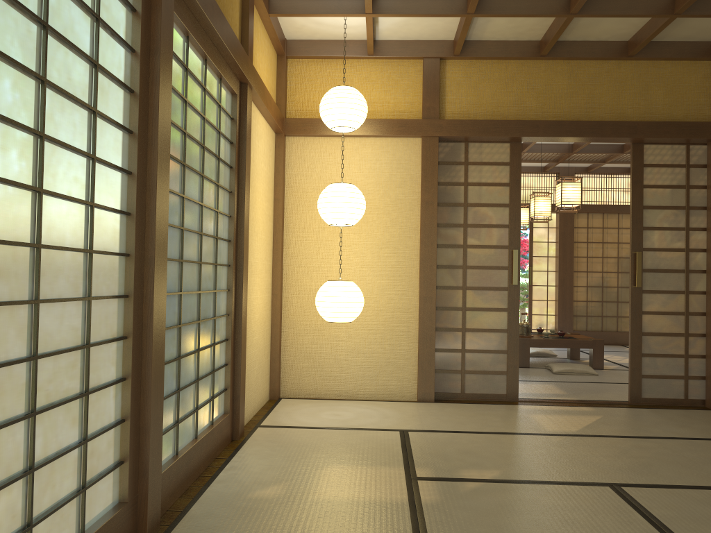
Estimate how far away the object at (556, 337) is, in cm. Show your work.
Edge pixels: (533, 336), (579, 334)
True size: about 55.6 cm
Size in the image = sqrt((579 - 533)^2 + (336 - 334)^2) = 46 px
Focal length: about 620 px
Distance from the camera = focal length * true size / size in the image = 620 * 55.6 / 46 = 749.4 cm
